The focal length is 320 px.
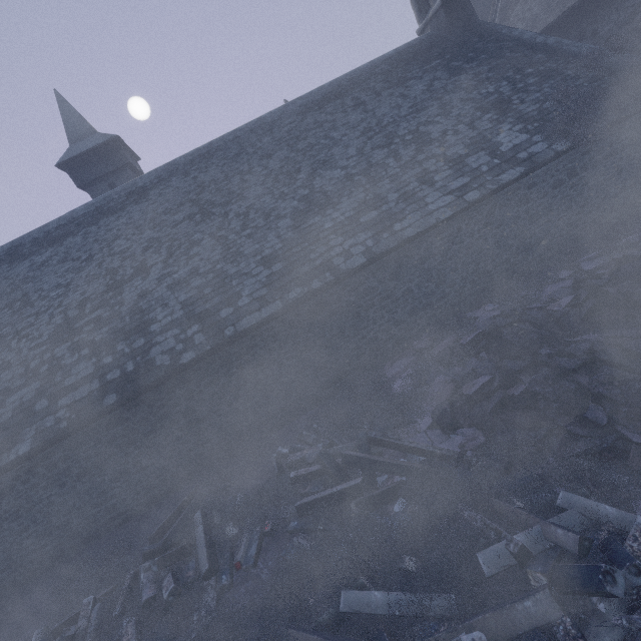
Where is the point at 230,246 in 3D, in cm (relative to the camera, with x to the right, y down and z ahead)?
(-265, -218, 948)

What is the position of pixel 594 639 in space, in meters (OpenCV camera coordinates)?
(2.22, 2.59, 2.60)

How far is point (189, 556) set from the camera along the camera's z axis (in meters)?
5.65

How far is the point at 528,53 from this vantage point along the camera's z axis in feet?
38.0

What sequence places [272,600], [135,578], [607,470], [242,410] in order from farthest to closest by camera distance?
[242,410] → [135,578] → [272,600] → [607,470]

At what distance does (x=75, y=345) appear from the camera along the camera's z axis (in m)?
8.76

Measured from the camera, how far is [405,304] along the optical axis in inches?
349

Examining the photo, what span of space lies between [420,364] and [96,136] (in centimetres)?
2609

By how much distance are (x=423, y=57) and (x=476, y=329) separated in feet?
39.2

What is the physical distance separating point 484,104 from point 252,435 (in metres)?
12.6

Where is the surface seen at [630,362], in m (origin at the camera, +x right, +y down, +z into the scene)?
(4.48, 0.60, 4.63)

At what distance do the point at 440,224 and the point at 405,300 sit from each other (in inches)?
86.3

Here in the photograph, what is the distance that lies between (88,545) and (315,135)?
1412cm

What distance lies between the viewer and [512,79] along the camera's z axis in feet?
36.0

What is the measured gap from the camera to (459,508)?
13.6 feet

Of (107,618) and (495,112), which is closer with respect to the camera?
(107,618)

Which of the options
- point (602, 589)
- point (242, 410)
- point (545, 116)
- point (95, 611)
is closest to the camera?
point (602, 589)

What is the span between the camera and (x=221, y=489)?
23.7 feet

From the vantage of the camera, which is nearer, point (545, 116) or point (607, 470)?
point (607, 470)

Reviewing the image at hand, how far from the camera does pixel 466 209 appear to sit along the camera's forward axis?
8578 mm

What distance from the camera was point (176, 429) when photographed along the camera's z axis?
812 cm

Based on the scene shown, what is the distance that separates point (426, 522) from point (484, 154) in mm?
9744

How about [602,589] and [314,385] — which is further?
[314,385]
